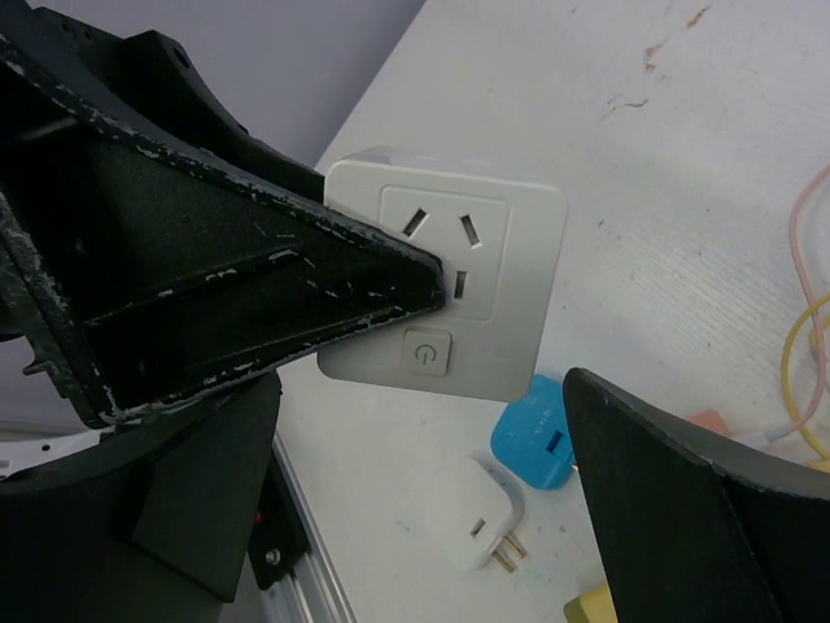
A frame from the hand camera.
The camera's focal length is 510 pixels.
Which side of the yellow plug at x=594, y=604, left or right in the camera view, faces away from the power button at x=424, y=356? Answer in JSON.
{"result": "right"}
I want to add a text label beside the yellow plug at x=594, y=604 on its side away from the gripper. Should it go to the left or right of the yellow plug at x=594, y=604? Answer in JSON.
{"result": "right"}
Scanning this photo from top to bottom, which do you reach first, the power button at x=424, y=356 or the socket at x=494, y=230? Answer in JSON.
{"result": "the socket"}
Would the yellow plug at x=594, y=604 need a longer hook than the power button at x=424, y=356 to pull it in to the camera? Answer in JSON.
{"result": "yes"}
